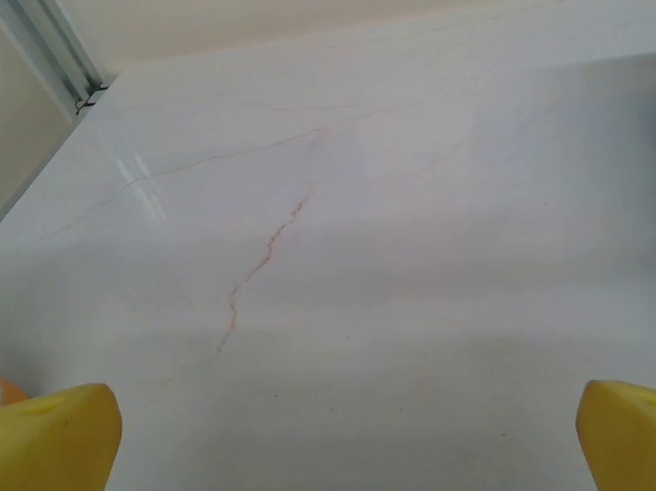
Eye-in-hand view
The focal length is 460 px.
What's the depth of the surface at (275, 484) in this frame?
Roughly 15.7 cm from the viewpoint.
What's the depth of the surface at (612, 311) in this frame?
Roughly 17.1 cm from the viewpoint.
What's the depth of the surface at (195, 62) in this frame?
Roughly 42.0 cm from the viewpoint.
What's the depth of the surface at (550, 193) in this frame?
Roughly 21.8 cm from the viewpoint.
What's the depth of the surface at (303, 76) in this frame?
Roughly 35.5 cm from the viewpoint.
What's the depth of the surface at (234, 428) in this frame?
Roughly 17.4 cm from the viewpoint.
